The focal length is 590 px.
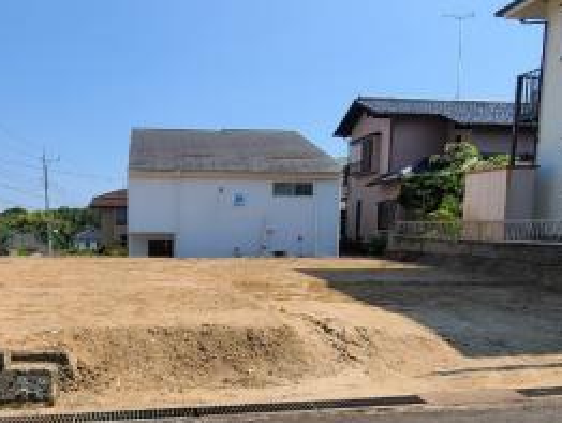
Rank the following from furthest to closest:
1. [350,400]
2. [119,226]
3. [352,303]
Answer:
[119,226]
[352,303]
[350,400]

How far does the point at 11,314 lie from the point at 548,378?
6123 millimetres

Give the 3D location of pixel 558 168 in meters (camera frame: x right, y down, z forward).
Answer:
(6.80, -0.93, 16.38)

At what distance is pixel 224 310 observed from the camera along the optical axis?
302 inches

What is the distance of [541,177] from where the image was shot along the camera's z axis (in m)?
16.9

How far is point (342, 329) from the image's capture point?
718 centimetres

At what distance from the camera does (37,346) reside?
552 centimetres

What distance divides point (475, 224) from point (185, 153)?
47.2 ft

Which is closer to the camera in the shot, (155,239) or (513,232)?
(513,232)

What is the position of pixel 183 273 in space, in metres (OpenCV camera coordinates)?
(-2.31, 1.46, 13.42)

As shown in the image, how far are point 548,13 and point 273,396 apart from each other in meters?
15.6

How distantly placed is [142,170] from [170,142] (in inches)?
130

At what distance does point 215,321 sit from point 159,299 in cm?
204

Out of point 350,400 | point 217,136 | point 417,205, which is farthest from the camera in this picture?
point 217,136

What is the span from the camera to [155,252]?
26257 mm

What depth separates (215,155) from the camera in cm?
2728

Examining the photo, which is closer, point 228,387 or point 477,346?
point 228,387

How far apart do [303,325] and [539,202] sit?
11627 millimetres

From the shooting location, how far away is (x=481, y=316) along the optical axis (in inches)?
344

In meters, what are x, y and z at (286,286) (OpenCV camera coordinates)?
(0.05, 1.47, 11.30)

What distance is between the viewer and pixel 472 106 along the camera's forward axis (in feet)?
97.5

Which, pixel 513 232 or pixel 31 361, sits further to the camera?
pixel 513 232

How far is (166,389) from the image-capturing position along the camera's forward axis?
214 inches
